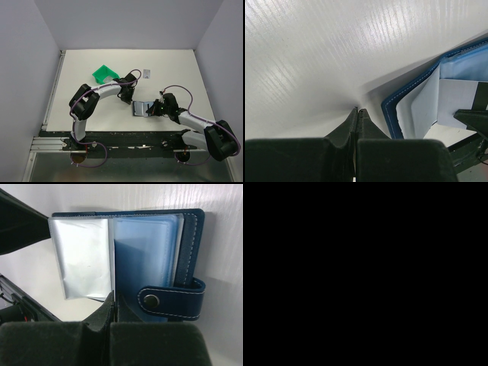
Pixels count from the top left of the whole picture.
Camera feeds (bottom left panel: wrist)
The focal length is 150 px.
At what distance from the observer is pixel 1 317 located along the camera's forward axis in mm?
420

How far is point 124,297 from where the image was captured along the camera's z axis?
0.146 m

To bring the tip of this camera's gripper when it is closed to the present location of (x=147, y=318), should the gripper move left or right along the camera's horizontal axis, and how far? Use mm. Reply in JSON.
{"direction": "right", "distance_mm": 28}

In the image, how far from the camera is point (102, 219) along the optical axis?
13.9 centimetres

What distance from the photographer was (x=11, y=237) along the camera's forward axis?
0.163 meters

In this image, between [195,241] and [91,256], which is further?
[91,256]

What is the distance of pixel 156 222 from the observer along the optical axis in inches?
4.27

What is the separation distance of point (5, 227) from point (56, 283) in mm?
136

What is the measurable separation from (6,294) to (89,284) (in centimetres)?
57.5

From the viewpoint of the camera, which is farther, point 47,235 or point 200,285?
point 47,235

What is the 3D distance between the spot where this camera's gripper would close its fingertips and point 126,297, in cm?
1.1

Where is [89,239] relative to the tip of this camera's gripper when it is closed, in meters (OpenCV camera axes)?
(-0.028, -0.057, 0.006)

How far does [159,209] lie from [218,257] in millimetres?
56

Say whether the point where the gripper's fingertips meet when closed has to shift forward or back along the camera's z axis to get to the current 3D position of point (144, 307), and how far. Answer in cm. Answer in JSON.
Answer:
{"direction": "back", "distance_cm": 3.6}

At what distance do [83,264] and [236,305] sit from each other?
0.144 m

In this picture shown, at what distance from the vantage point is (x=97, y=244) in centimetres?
15.5

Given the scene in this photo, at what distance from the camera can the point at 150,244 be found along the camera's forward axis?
115 mm

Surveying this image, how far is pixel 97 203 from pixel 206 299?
13.8 cm

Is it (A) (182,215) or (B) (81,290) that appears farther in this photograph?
(B) (81,290)

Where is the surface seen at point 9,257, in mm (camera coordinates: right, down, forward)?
(-336, -56, 437)

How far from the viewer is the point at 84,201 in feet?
0.552

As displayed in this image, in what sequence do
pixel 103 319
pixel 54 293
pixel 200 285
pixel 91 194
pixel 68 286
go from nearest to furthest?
pixel 103 319
pixel 200 285
pixel 91 194
pixel 68 286
pixel 54 293

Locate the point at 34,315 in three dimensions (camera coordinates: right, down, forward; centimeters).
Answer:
(-24.2, 10.9, 40.6)

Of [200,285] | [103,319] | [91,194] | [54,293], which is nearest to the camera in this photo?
[103,319]

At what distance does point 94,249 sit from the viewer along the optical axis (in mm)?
158

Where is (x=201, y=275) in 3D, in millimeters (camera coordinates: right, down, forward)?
(59, 0, 110)

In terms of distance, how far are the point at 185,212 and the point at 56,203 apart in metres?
0.180
